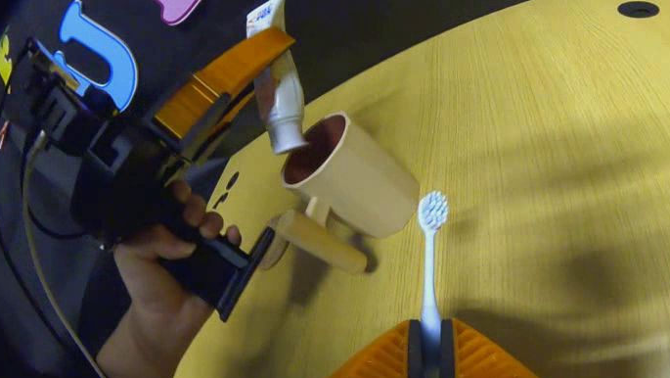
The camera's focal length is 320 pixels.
Now find how far the point at column 416, row 68 is from the wooden table at column 633, row 170. In cm, please.
About 36.3 centimetres.
The point at column 367, row 49 from the point at column 352, row 350, distance? In cm, please.
About 48.7 centimetres.
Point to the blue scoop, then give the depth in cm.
No blue scoop visible.
Which is the closer of the two, the point at column 542, row 160 or the point at column 420, row 131?
The point at column 542, row 160.
At which pixel can you see the beige cup, and how far away, in cm?
column 358, row 170, 23.4 centimetres
Any toothpaste tube in view?
Yes.
